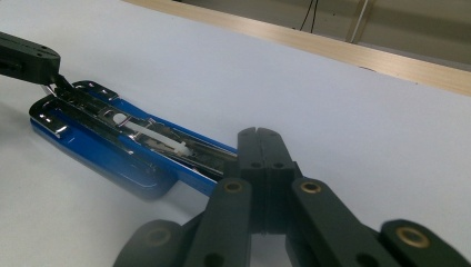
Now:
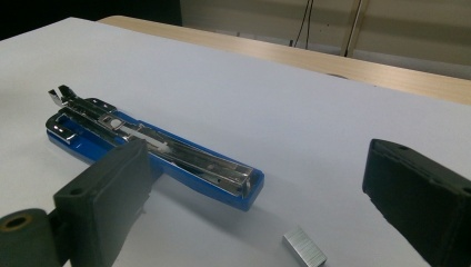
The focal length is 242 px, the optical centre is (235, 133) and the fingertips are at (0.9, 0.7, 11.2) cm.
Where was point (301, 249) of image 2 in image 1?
out of view
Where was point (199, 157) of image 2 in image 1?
[227, 161]
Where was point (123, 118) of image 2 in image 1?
[128, 111]
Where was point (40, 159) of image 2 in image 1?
[23, 153]
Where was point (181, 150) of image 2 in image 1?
[204, 152]
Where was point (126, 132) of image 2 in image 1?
[132, 130]
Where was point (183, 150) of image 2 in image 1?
[207, 152]
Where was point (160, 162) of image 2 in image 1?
[176, 168]
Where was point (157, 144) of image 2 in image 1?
[172, 144]
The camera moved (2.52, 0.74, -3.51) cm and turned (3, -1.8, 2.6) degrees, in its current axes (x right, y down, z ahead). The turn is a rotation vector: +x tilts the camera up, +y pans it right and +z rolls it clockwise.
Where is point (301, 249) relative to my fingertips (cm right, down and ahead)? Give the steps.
Same point in image 1: out of view, so can't triangulate
Depth ≈ 14.3 cm
Right of the camera = (x − centre x) × depth / focal length = (301 − 235) × 14.3 / 242 = 3.9 cm
Down from the camera = (y − centre y) × depth / focal length = (249 − 133) × 14.3 / 242 = 6.9 cm
Offset = (right, down, depth) − fingertips = (3.9, 6.9, 14.3) − (0.9, 0.7, 11.2) = (3.0, 6.2, 3.1) cm
Between the fingers? no
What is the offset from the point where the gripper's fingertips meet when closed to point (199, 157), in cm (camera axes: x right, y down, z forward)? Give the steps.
Same point in image 1: (227, 161)
Lens distortion: small
Corrected for the turn = (227, 161) rotated by (-3, 1.8, -2.6) degrees = (236, 174)
Parallax in x = 236 − 199 = 37 px
Pixels from centre = 236 − 235 = 1 px
Depth = (focal length × move right − pixels from centre × move ahead) / parallax = (242 × 2.52 − 1 × (-3.51)) / 37 = (609.84 − (-3.51)) / 37 = 613.35 / 37 = 16.6 cm
Right of the camera = (x − centre x) × depth / focal length = (199 − 235) × 16.6 / 242 = -2.5 cm
Down from the camera = (y − centre y) × depth / focal length = (157 − 133) × 16.6 / 242 = 1.6 cm
Offset = (right, down, depth) − fingertips = (-2.5, 1.6, 16.6) − (0.9, 0.7, 11.2) = (-3.4, 0.9, 5.4) cm
Between the fingers? no
